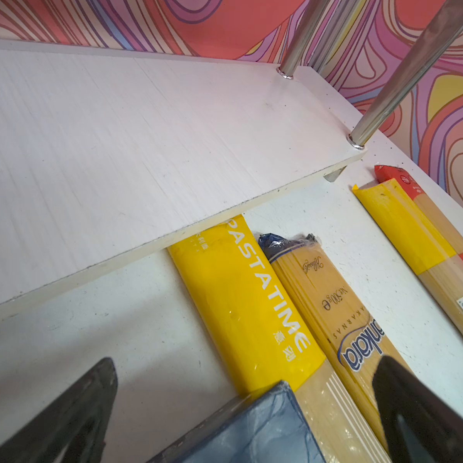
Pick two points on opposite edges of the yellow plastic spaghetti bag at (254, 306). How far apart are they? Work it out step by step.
Actual span ≈ 7.3 cm
Endpoints: (208, 330), (285, 292)
Apparent span = √((285 - 208)² + (330 - 292)²) = 86 px
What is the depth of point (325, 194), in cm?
39.4
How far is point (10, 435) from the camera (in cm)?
14.0
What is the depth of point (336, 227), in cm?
35.9
